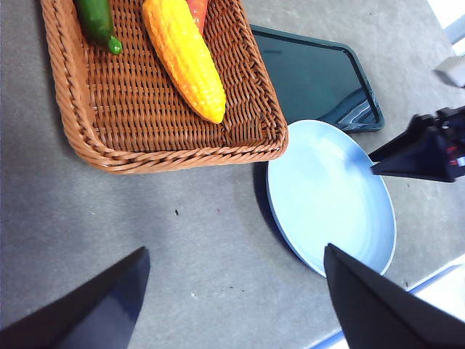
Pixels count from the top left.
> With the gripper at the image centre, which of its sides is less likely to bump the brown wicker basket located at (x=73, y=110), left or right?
right
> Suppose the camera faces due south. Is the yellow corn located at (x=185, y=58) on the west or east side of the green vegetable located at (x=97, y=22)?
west
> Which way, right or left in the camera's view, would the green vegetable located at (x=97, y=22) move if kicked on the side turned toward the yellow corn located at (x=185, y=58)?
left
